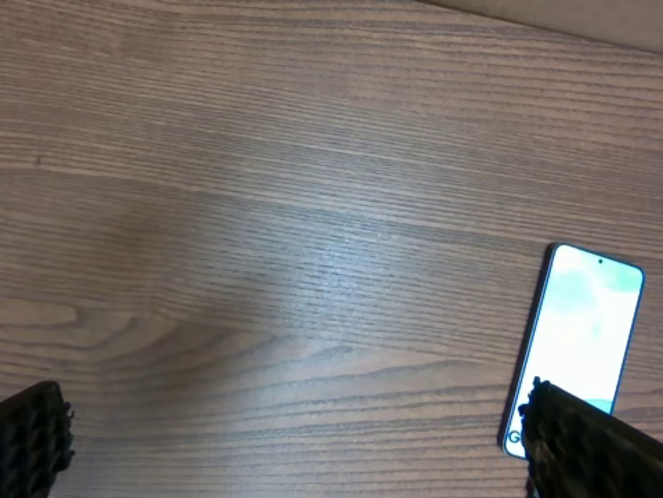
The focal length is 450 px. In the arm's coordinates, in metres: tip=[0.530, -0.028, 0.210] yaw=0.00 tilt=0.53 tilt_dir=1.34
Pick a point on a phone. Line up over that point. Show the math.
Phone: at (579, 331)
Going straight down, the gripper lands at: (242, 316)
Error right in the picture ~ 0.244 m
Error up in the picture ~ -0.011 m
Picture right, in the arm's axes = (cos(yaw), sin(yaw)) = (cos(0.00), sin(0.00)) = (1.000, 0.000)
Picture up, in the arm's axes = (-sin(yaw), cos(yaw)) = (0.000, 1.000)
Move = error right * picture right + error up * picture up = 0.244 * (1.000, 0.000) + (-0.011) * (0.000, 1.000) = (0.244, -0.011) m
Goal = tip + move = (0.530, -0.028) + (0.244, -0.011) = (0.774, -0.039) m
Distance to move = sqrt(0.244**2 + (-0.011)**2) = 0.244 m
Lined up to begin with (within 0.02 m)? 0.244 >= 0.02, so no
